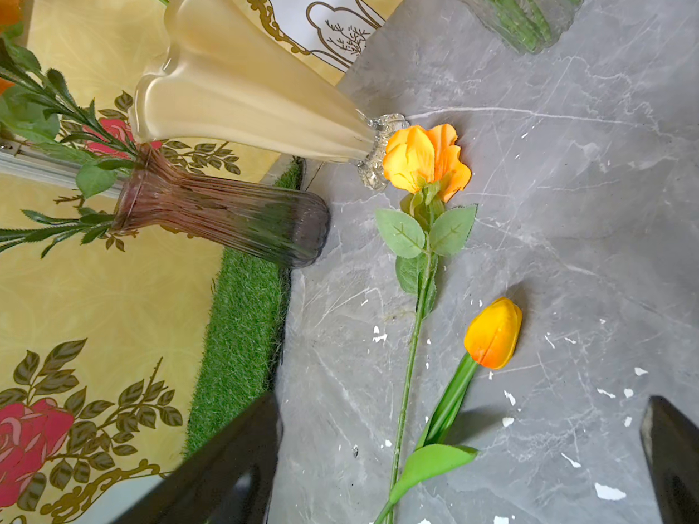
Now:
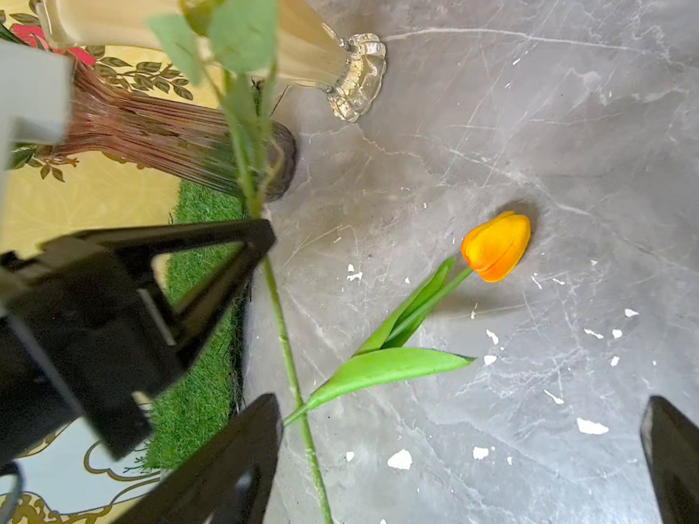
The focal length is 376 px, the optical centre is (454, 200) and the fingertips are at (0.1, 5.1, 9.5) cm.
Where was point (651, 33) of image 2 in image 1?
[641, 108]
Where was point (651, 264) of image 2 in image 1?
[656, 322]
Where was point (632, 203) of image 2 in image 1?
[634, 263]
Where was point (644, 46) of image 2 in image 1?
[636, 120]
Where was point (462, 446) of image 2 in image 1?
[482, 514]
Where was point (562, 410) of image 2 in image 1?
[580, 474]
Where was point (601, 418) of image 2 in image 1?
[618, 483]
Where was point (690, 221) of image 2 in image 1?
[689, 280]
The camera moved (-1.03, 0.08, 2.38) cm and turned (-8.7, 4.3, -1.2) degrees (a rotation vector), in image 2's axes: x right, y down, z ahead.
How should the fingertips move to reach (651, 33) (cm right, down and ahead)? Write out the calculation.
Same point in image 1: (641, 108)
Lens distortion: small
Without the rotation = (641, 108) rotated by (8.7, -4.3, 1.2) degrees = (618, 53)
Shift in x = 618 - 651 = -33 px
Pixels from centre = 618 - 454 = 164 px
Depth = (focal length * move right - pixels from centre * move ahead) / shift = (376 * (-1.03) - 164 * 2.38) / (-33) = (-387.28 - 390.32) / (-33) = -777.6 / (-33) = 23.6 cm
Right of the camera ~ 12.4 cm
Down from the camera ~ -9.8 cm
Offset = (right, down, depth) - fingertips = (12.4, -9.8, 23.6) - (0.1, 5.1, 9.5) = (12.3, -14.9, 14.1) cm
Between the fingers? no
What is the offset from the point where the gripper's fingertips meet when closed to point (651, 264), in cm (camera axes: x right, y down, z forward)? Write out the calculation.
Same point in image 1: (656, 322)
Lens distortion: small
Without the rotation = (656, 322) rotated by (8.7, -4.3, 1.2) degrees = (613, 262)
Shift in x = 613 - 651 = -38 px
Pixels from centre = 613 - 454 = 159 px
Depth = (focal length * move right - pixels from centre * move ahead) / shift = (376 * (-1.03) - 159 * 2.38) / (-38) = (-387.28 - 378.42) / (-38) = -765.7 / (-38) = 20.2 cm
Right of the camera ~ 10.6 cm
Down from the camera ~ 3.2 cm
Offset = (right, down, depth) - fingertips = (10.6, 3.2, 20.2) - (0.1, 5.1, 9.5) = (10.5, -1.9, 10.7) cm
Between the fingers? no
